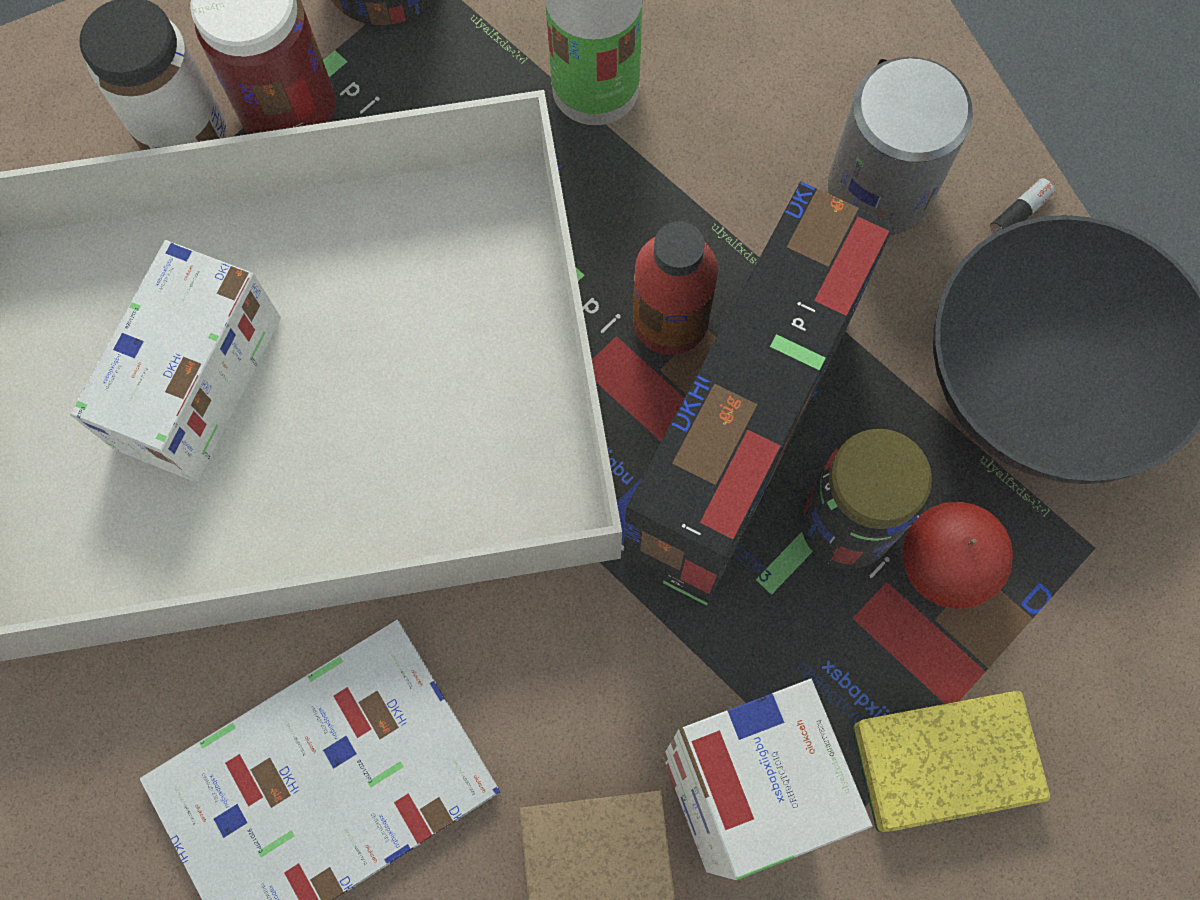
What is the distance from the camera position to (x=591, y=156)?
933 mm

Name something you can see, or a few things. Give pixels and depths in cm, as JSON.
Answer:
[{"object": "bowl", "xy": [1071, 349], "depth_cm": 88.5}]

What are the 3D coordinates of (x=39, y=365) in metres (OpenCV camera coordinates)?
(-0.376, -0.057, 0.888)

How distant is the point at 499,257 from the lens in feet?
2.98

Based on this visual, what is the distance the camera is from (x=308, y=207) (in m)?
0.92

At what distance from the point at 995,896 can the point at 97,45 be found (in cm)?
75.5

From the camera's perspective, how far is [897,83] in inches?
32.43

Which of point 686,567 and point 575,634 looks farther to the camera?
point 575,634

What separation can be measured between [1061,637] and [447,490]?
0.40 m

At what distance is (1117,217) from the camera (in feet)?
5.61

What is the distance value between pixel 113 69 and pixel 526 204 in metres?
0.28

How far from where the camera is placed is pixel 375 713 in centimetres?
81.0

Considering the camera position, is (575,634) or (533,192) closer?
(575,634)

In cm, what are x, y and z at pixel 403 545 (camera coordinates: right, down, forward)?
(-12.6, 6.1, 85.1)

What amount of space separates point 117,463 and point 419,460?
0.20 meters

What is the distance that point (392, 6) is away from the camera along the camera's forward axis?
93.9 centimetres

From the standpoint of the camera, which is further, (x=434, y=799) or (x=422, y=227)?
(x=422, y=227)

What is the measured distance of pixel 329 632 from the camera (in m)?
0.84
